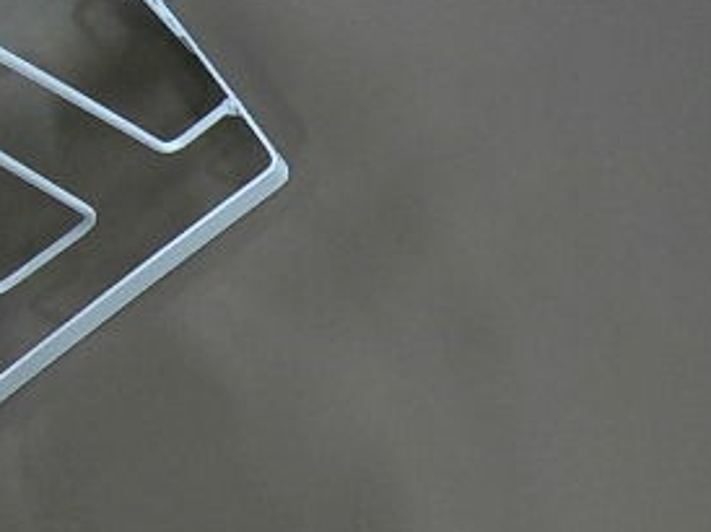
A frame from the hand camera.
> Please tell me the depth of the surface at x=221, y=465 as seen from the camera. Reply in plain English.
The range from the camera to the surface at x=221, y=465 is 15.2 in.
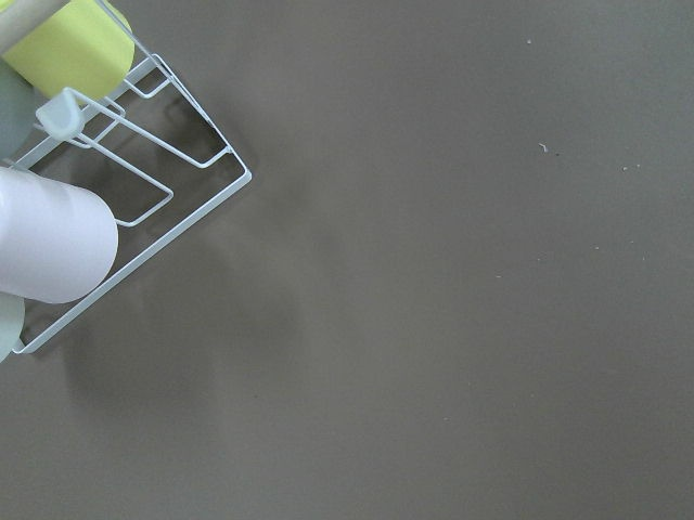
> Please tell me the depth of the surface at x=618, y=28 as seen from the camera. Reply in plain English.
The range from the camera to the surface at x=618, y=28 is 15.3 in.
